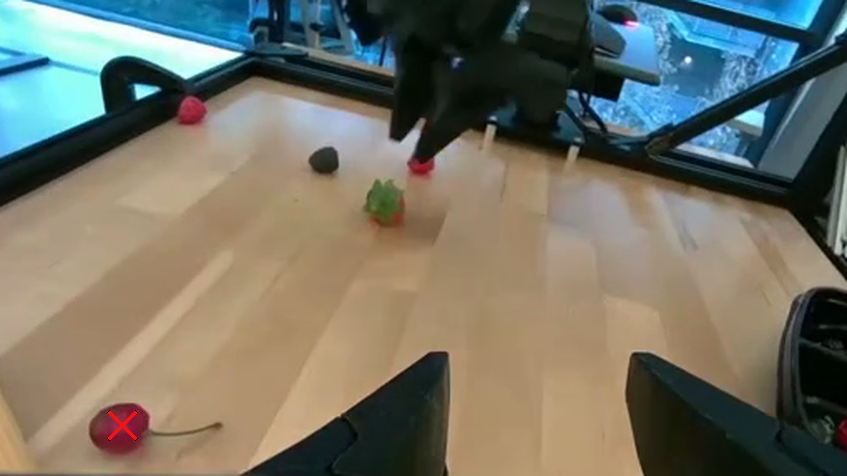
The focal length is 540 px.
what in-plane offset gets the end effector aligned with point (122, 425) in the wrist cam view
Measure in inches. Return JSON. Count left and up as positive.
{"left_in": 6.6, "up_in": -3.3}
